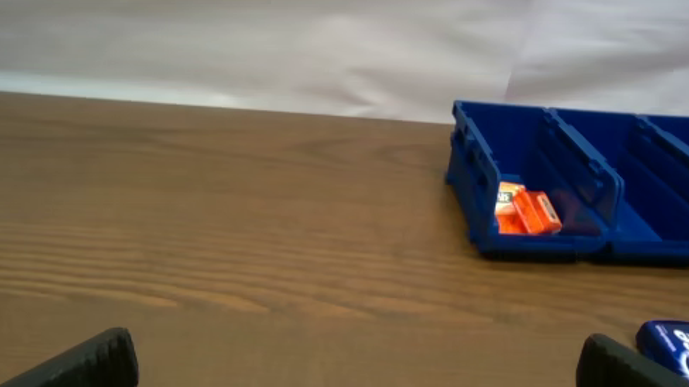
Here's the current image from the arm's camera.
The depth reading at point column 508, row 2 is 529 millimeters.
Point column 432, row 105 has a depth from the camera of 607 millimeters.
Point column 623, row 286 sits 371 millimeters from the camera.
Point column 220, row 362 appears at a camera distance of 288 millimeters.
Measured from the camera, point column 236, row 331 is 308 millimeters away.
